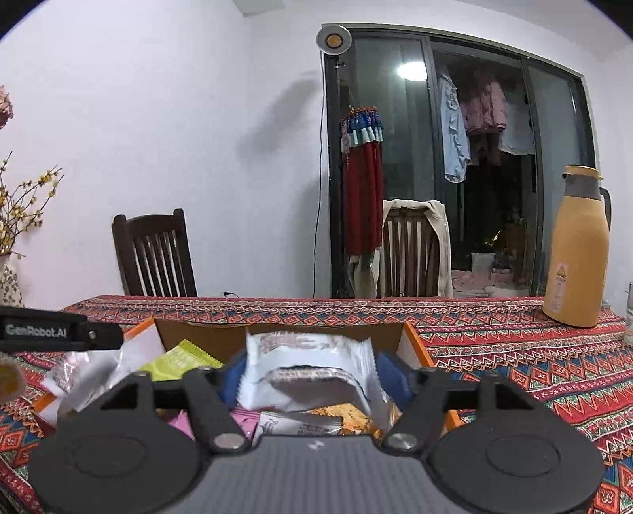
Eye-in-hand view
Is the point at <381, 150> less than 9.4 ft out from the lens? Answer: Yes.
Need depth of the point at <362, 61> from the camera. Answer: Looks like 5.4 ft.
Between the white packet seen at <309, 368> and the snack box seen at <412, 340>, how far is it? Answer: Close to 0.6 ft.
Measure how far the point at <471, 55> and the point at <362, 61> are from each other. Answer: They're about 3.2 ft apart.
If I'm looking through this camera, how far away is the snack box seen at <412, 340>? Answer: Somewhere near 0.9 ft.
